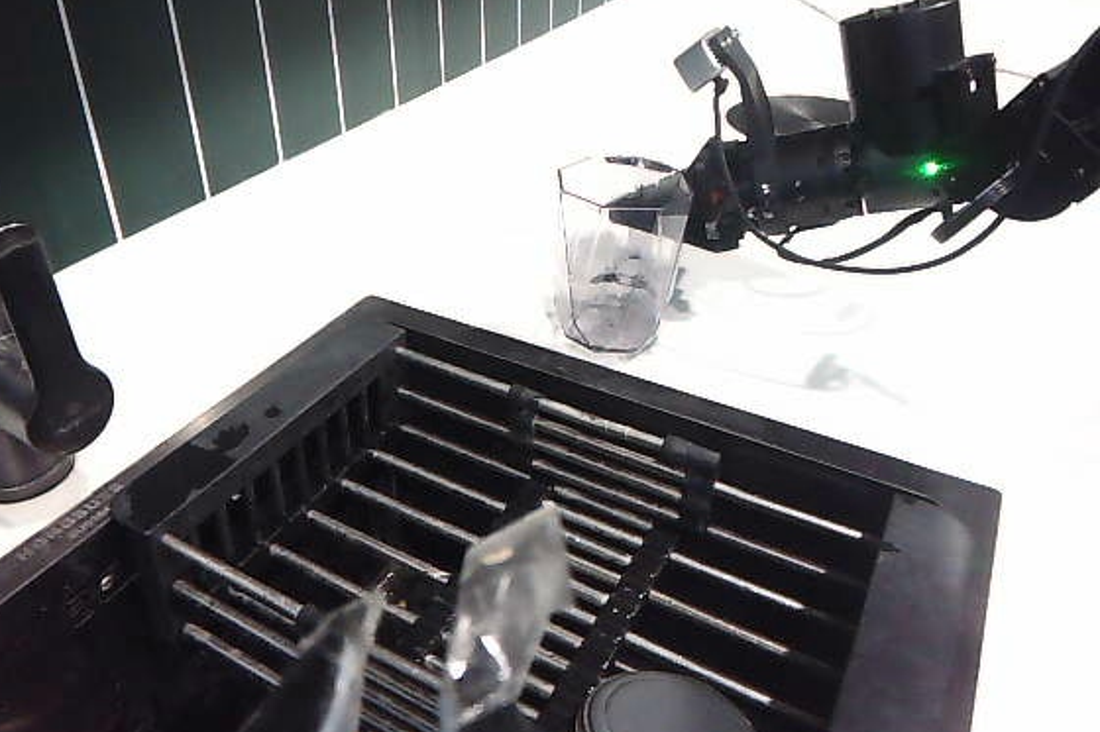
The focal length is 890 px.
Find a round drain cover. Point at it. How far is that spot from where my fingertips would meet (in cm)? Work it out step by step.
Where the fingertips would meet: at (401, 649), depth ~ 9.5 cm
Round drain cover: at (643, 717), depth ~ 40.0 cm
Ahead = object depth - fingertip depth = 40.0 - 9.5 = 30.5 cm
Right of the fingertips ~ 7.8 cm
Down from the fingertips ~ 15.2 cm
Total distance = sqrt(ahead**2 + right**2 + down**2) = sqrt(30.5**2 + 7.8**2 + 15.2**2) = 35.0 cm
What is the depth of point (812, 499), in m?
0.472
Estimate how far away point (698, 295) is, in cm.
62.7
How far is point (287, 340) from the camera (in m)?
0.580
